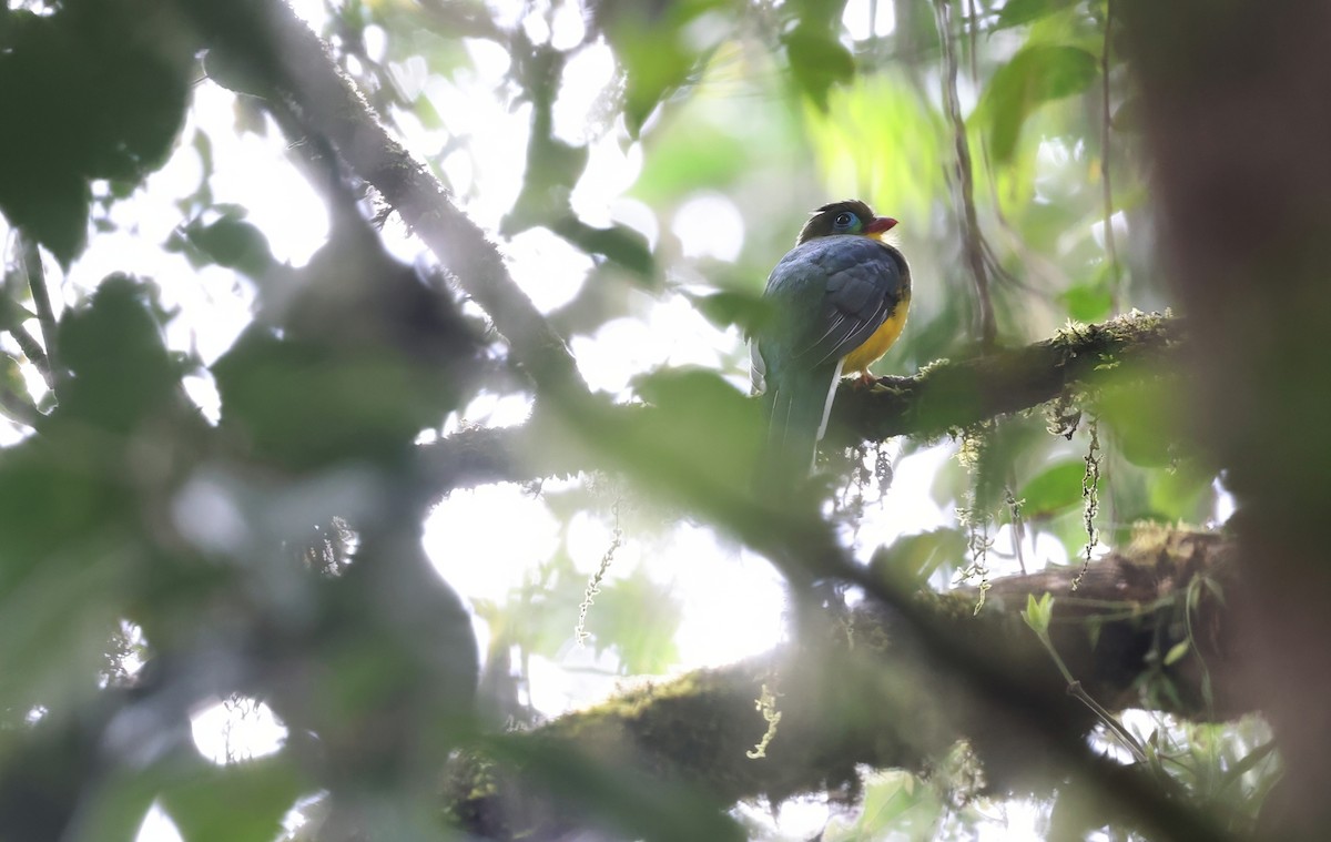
Operator: Before I go further, how long is the trogon? Answer in m.
Robot: Around 0.250 m
Operator: Across, is the trogon bigger than 0.07 m?
Robot: Yes
Operator: What depth would a depth sensor at the camera report for the trogon? Answer in m.
Robot: Around 1.137 m
